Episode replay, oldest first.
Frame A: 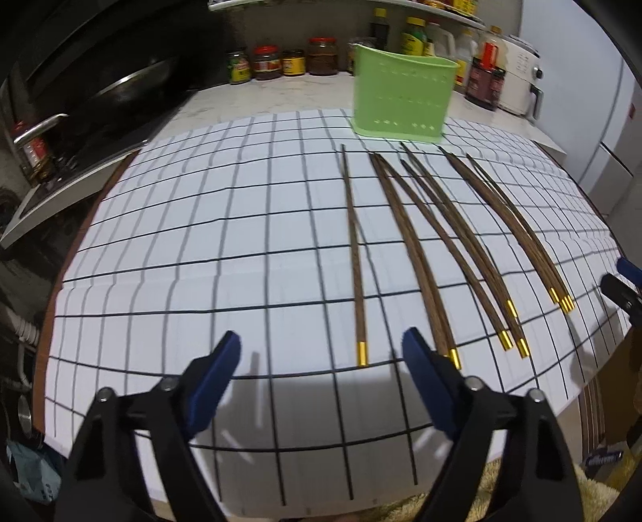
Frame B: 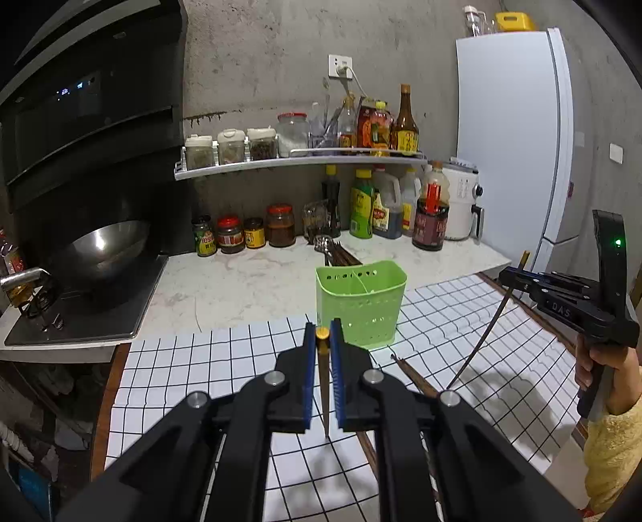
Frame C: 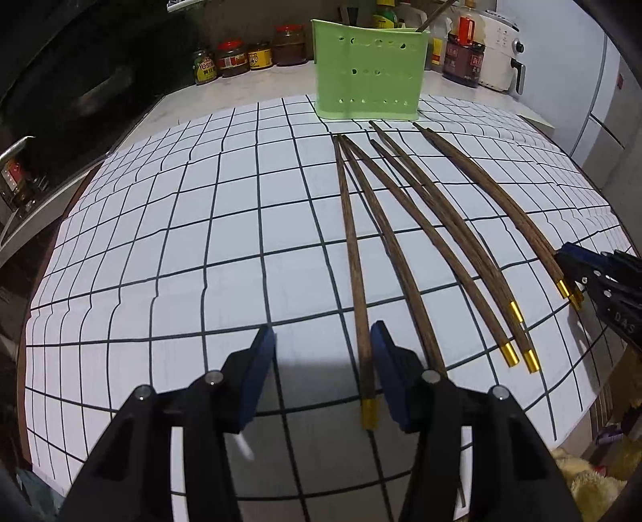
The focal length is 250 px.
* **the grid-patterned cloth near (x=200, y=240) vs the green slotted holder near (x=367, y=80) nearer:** The grid-patterned cloth
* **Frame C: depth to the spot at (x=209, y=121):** 30cm
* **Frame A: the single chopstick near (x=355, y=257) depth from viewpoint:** 19cm
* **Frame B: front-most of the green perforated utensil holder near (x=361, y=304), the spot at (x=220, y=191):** The green perforated utensil holder near (x=361, y=304)
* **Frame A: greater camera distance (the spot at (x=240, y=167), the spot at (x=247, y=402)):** The spot at (x=240, y=167)
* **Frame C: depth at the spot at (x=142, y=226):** 18cm
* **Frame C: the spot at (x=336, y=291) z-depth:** 14cm
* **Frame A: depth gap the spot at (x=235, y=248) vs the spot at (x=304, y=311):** 3cm
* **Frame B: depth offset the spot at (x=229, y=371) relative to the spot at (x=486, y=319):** -9cm
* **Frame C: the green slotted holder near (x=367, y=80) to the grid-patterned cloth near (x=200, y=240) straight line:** 26cm
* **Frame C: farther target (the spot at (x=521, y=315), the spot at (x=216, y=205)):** The spot at (x=216, y=205)
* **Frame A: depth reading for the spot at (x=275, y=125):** 34cm
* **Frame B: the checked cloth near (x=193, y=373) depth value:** 36cm
